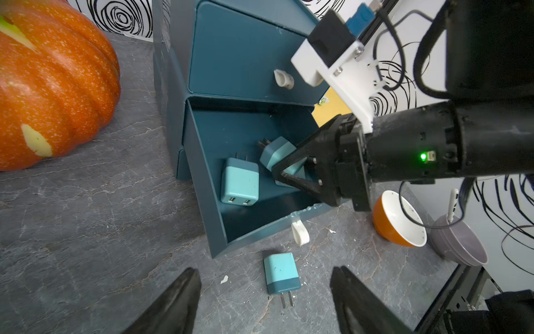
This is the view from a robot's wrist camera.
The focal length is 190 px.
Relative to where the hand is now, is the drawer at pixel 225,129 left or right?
Left

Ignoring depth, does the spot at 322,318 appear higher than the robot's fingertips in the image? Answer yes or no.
No

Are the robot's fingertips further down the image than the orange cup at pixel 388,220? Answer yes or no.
Yes

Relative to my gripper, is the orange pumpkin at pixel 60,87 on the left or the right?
Left

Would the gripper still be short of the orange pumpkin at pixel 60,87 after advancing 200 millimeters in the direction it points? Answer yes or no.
No

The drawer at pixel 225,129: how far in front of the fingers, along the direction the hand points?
20.6 centimeters

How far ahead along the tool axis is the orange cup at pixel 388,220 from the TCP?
22.5 centimeters

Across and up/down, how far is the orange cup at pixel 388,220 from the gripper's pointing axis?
Right 24.6 centimeters, down 16.6 centimeters

